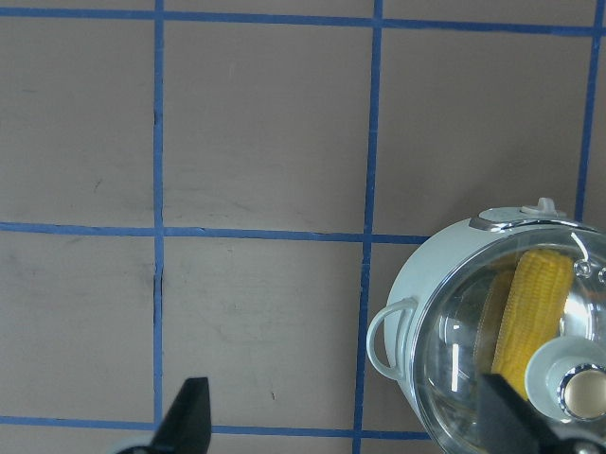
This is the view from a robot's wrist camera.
Where does the corn at (542,284) sit laterally compared with the fingertips? Round it. 0.21 m to the right
How much does the wrist need to advance for the fingertips to be even with the corn at (542,284)? Round it. 0.25 m
